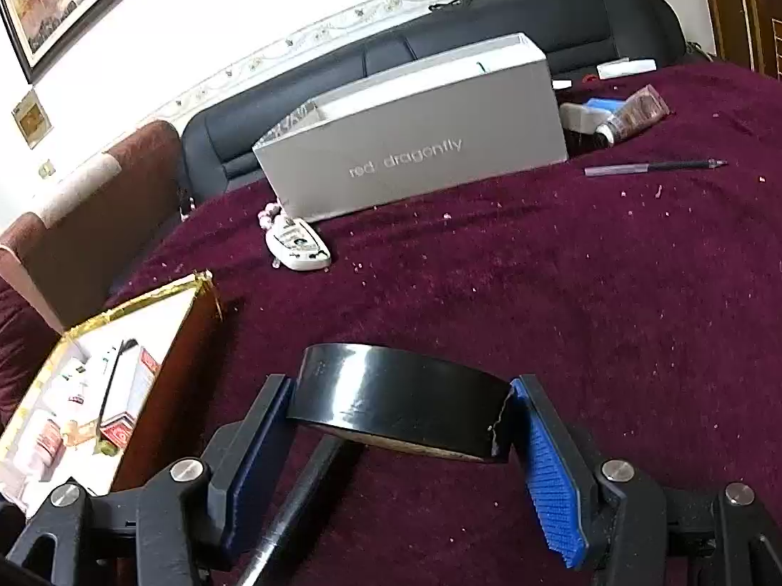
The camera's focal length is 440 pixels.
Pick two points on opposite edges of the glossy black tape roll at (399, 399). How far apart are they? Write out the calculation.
Actual size ~ 5.2 cm
Edge pixels: (298, 377), (509, 424)
Apparent size = sqrt((509 - 298)**2 + (424 - 377)**2) = 216 px
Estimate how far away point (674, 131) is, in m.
0.343
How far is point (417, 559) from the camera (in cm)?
15.7
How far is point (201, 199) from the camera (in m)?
1.549
